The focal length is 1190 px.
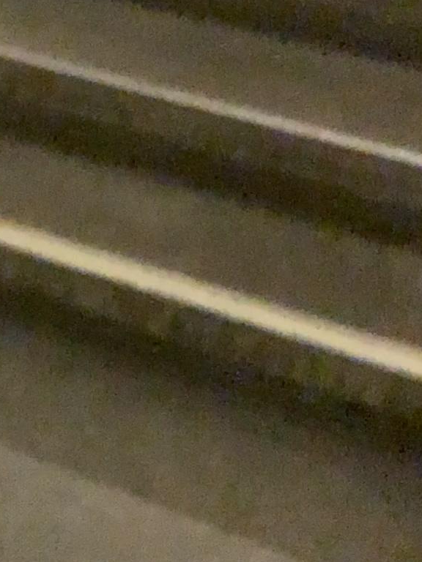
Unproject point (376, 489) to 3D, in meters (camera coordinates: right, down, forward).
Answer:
(0.24, 0.30, 1.76)

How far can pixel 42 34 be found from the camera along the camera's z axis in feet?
6.83

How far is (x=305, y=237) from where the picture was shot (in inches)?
77.0

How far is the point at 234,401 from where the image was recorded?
187 centimetres

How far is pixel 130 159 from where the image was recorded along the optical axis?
6.78 feet

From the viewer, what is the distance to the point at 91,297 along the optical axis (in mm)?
1865

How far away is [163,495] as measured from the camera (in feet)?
5.61

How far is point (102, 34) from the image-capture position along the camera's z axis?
2099 mm

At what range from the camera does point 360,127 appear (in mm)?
1938

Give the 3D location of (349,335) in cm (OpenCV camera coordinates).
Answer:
(20, 8, 179)

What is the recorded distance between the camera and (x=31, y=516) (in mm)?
1652
